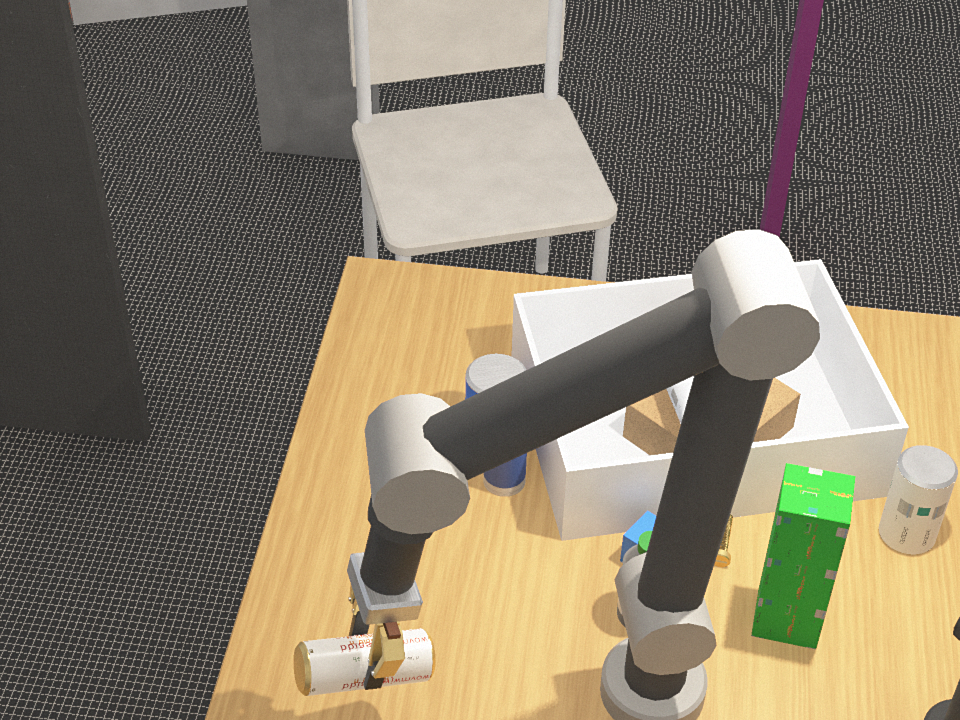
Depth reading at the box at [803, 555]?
5.3 feet

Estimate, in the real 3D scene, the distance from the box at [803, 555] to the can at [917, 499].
0.7 feet

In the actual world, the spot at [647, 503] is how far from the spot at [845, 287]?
5.9 feet

